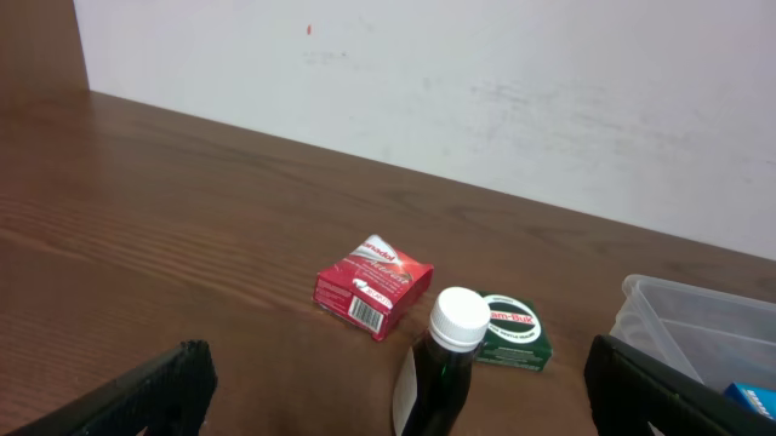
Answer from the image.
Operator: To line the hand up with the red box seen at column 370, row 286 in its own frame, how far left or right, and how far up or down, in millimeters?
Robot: 17 millimeters left and 117 millimeters down.
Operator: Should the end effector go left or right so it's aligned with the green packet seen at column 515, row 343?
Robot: Right.
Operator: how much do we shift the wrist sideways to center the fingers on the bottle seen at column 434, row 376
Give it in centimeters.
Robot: 2.4 centimeters right.
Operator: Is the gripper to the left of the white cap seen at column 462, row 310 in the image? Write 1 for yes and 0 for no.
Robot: 1
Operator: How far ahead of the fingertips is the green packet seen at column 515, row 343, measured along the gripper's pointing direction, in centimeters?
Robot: 16.8 centimeters.
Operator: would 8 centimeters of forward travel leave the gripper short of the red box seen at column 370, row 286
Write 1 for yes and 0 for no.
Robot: 1
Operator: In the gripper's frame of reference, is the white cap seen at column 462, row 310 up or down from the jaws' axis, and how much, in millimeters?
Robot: 60 millimeters down.
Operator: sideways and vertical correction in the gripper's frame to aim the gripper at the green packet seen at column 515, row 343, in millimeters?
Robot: 100 millimeters right and 156 millimeters down.
